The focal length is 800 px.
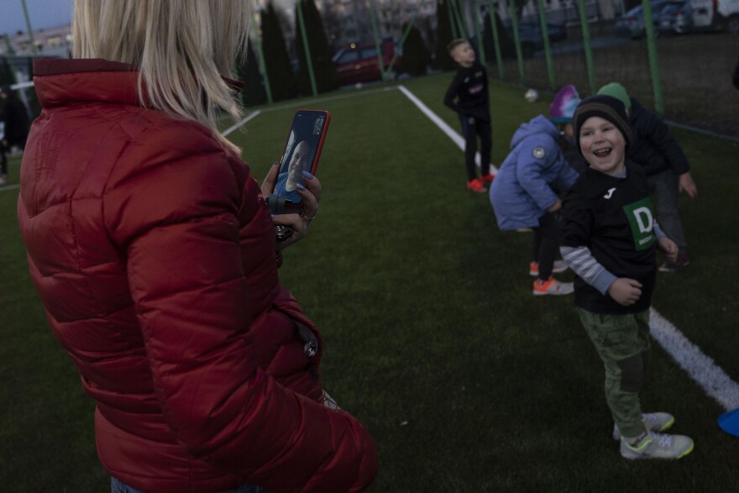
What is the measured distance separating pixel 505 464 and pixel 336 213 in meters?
6.26

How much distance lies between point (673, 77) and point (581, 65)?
419cm

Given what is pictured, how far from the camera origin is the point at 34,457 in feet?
14.5

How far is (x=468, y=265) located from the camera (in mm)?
6590

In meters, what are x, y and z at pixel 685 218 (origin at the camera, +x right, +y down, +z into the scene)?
(2.72, -0.24, 6.92)

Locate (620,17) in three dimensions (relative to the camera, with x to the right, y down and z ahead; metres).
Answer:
(4.30, -3.94, 13.78)

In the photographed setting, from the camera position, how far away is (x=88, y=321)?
4.42 ft

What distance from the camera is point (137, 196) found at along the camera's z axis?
1.22 m

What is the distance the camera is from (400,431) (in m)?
4.03

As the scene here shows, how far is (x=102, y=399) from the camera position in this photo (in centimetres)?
150

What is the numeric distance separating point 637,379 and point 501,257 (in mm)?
3353

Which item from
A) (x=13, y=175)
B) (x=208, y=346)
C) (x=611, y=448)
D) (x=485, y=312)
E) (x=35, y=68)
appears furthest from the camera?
(x=13, y=175)

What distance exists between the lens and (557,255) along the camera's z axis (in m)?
6.56

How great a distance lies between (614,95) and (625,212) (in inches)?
59.0

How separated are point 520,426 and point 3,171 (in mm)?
17650

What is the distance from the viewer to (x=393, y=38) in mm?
35406

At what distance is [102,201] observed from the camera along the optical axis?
124cm

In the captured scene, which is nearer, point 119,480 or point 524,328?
point 119,480

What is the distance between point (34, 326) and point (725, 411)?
5.51 metres

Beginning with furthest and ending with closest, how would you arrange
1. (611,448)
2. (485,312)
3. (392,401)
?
(485,312)
(392,401)
(611,448)

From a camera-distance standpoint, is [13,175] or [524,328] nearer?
[524,328]

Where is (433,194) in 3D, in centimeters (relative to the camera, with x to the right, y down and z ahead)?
(77, -62, 959)

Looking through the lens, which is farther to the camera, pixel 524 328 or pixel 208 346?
pixel 524 328
